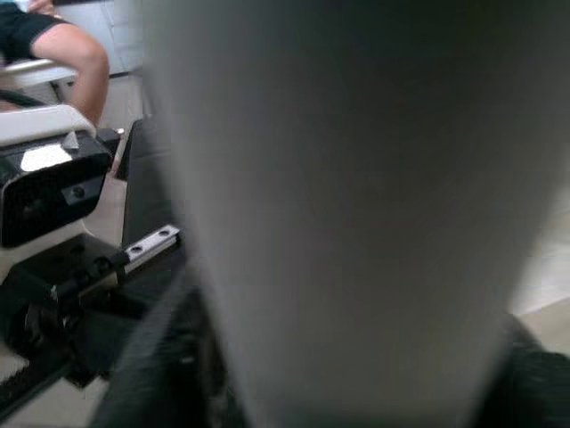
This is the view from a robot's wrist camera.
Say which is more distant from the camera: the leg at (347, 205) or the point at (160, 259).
the point at (160, 259)
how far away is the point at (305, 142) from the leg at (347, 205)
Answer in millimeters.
10 millimeters
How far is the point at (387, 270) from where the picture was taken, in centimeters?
5.2 centimeters
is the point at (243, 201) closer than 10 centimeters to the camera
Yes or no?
yes
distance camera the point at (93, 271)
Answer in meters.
0.146 meters
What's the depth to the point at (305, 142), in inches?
1.8 inches
